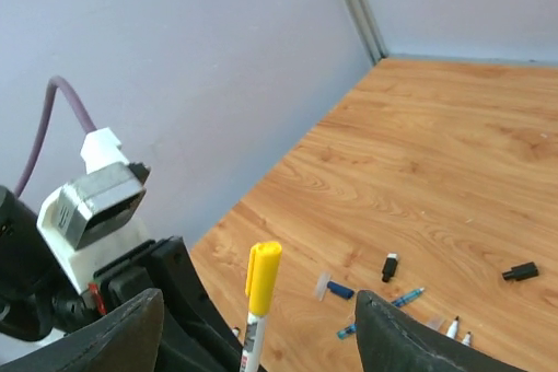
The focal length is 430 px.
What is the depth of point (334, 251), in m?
0.638
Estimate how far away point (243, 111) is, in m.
0.859
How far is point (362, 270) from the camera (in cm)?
58.5
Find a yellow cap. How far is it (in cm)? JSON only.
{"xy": [266, 255], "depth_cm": 19.6}
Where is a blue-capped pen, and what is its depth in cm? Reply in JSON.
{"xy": [407, 299], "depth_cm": 51.7}
